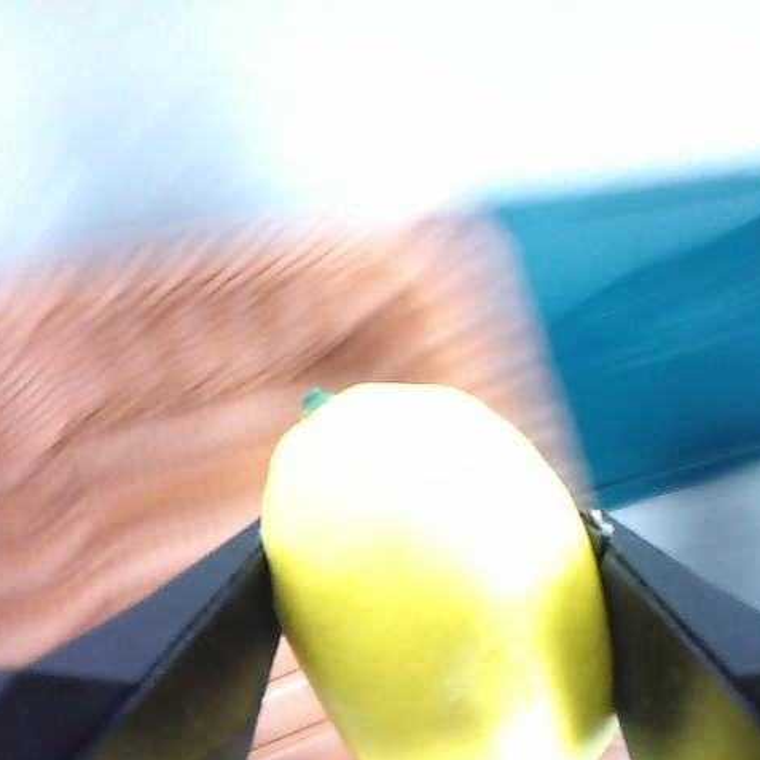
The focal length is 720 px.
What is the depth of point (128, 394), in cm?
27.6
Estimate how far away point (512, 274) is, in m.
0.346
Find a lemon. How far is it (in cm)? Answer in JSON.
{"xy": [440, 601], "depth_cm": 9.1}
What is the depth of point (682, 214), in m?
0.380
